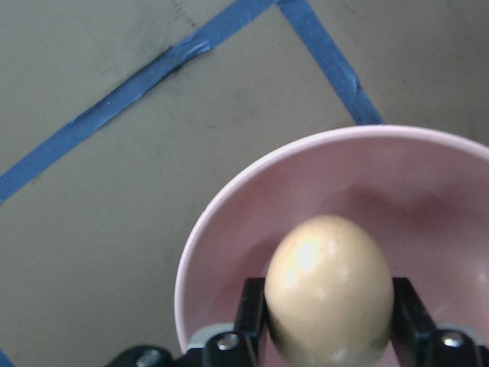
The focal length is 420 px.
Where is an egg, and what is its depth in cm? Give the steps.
Position in the image: (329, 281)
Edge pixels: (265, 292), (392, 292)
Span in pixels = 392 − 265 = 127 px
True span ≈ 4.2 cm
Distance from the camera = focal length × true span / span in pixels = 420 × 4.2 / 127 = 13.9 cm
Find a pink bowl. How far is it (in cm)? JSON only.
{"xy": [486, 243], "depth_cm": 15.7}
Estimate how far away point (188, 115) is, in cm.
18.3
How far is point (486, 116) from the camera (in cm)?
16.7
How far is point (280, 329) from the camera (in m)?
0.133
